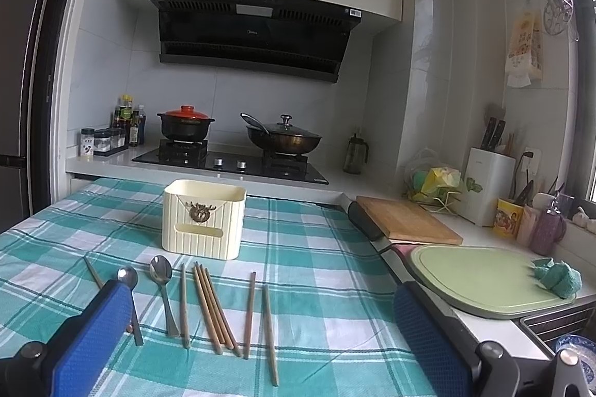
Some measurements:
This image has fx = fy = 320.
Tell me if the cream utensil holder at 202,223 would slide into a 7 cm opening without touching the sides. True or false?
false
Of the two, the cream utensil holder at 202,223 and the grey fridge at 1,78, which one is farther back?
That would be the grey fridge.
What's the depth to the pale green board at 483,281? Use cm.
46.3 cm from the camera.
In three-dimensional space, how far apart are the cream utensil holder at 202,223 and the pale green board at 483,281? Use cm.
Approximately 55.1 cm.
